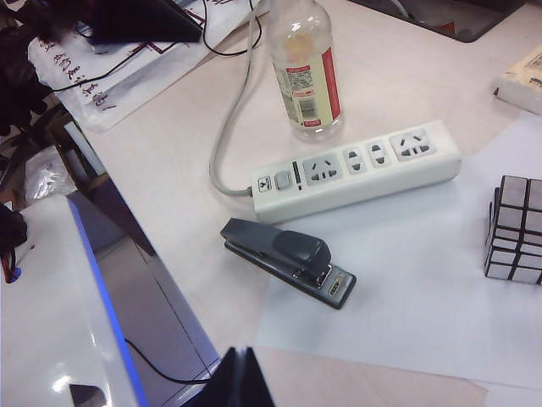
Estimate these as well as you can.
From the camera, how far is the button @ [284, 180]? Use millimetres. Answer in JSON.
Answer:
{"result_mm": 380}
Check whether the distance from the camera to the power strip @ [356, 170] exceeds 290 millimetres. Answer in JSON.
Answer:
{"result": true}
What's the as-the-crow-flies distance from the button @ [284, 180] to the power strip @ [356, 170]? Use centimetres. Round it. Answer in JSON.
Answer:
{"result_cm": 7}
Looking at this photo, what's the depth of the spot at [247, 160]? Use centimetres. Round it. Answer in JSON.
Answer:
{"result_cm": 46}
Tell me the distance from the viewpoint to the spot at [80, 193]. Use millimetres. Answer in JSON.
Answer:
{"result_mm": 1151}
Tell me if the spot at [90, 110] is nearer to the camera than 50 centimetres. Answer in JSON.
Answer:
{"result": false}
